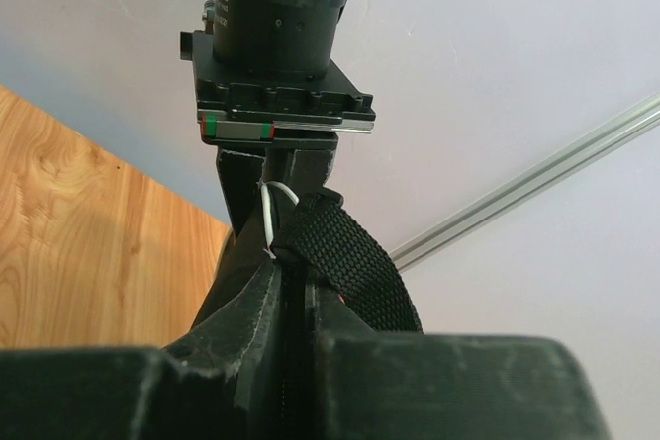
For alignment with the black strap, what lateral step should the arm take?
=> right 0.8 cm
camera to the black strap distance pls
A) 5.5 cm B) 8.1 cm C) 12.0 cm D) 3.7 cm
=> C
